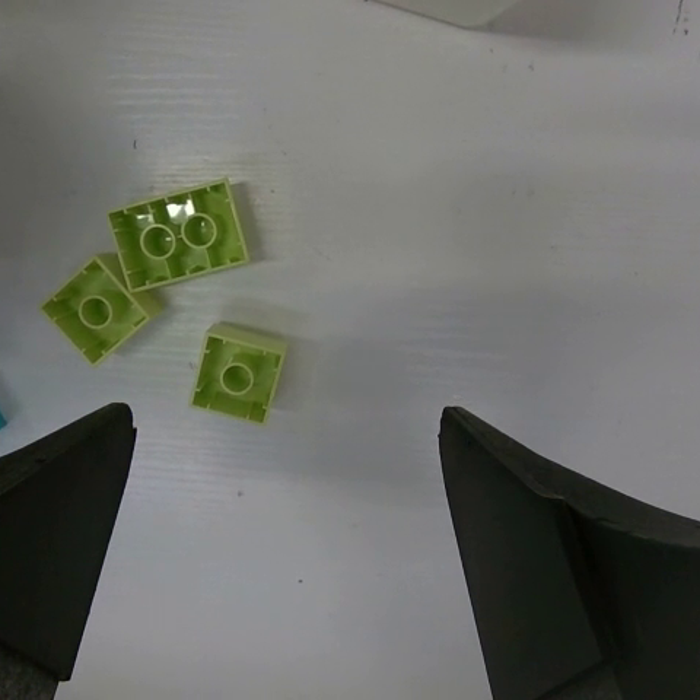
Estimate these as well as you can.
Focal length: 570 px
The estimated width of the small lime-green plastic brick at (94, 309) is 2.9 cm.
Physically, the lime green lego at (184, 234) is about 4.6 cm in length.
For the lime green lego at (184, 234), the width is 3.1 cm.
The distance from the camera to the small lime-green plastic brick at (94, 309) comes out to 22.3 cm.
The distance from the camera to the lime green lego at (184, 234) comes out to 21.1 cm.
